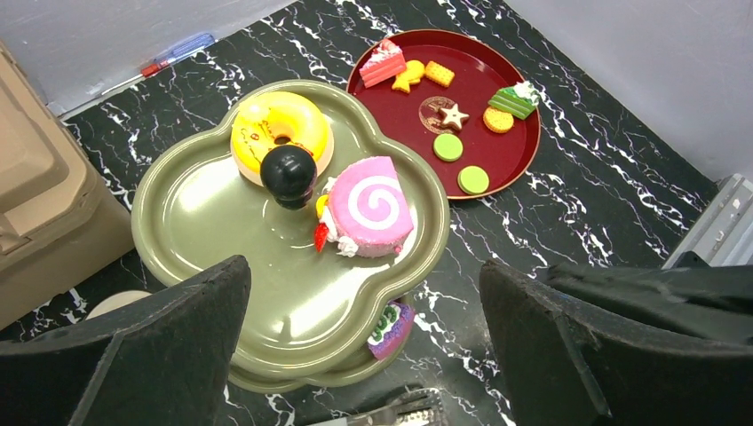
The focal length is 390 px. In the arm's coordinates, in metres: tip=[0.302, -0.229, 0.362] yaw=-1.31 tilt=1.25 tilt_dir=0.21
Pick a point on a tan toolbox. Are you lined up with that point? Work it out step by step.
Tan toolbox: at (64, 217)
Going straight down, the gripper lands at: (341, 302)
Gap right in the image ≈ -0.219 m
Gap up in the image ≈ 0.072 m
Image right, in the arm's axes = (cos(yaw), sin(yaw)) = (cos(-1.31), sin(-1.31)) = (0.258, -0.966)
Image up, in the arm's axes = (-sin(yaw), cos(yaw)) = (0.966, 0.258)
Move = gap right × image right + gap up × image up = -0.219 × (0.258, -0.966) + 0.072 × (0.966, 0.258) = (0.013, 0.230) m
Goal = tip + move = (0.302, -0.229) + (0.013, 0.230) = (0.315, 0.001) m
Length of the move = √(0.013² + 0.230²) = 0.230 m
Lined up (within 0.02 m)? 0.230 ≥ 0.02, so no
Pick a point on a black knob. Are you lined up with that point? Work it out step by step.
Black knob: at (289, 164)
Going straight down, the gripper lands at: (341, 302)
Gap right in the image ≈ -0.034 m
Gap up in the image ≈ 0.057 m
Image right, in the arm's axes = (cos(yaw), sin(yaw)) = (cos(-1.31), sin(-1.31)) = (0.258, -0.966)
Image up, in the arm's axes = (-sin(yaw), cos(yaw)) = (0.966, 0.258)
Move = gap right × image right + gap up × image up = -0.034 × (0.258, -0.966) + 0.057 × (0.966, 0.258) = (0.046, 0.048) m
Goal = tip + move = (0.302, -0.229) + (0.046, 0.048) = (0.348, -0.181) m
Length of the move = √(0.046² + 0.048²) = 0.066 m
Lined up (within 0.02 m)? 0.066 ≥ 0.02, so no
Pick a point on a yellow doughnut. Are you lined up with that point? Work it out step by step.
Yellow doughnut: at (278, 114)
Going straight down, the gripper lands at: (341, 302)
Gap right in the image ≈ -0.047 m
Gap up in the image ≈ 0.117 m
Image right, in the arm's axes = (cos(yaw), sin(yaw)) = (cos(-1.31), sin(-1.31)) = (0.258, -0.966)
Image up, in the arm's axes = (-sin(yaw), cos(yaw)) = (0.966, 0.258)
Move = gap right × image right + gap up × image up = -0.047 × (0.258, -0.966) + 0.117 × (0.966, 0.258) = (0.101, 0.076) m
Goal = tip + move = (0.302, -0.229) + (0.101, 0.076) = (0.403, -0.153) m
Length of the move = √(0.101² + 0.076²) = 0.126 m
Lined up (within 0.02 m)? 0.126 ≥ 0.02, so no
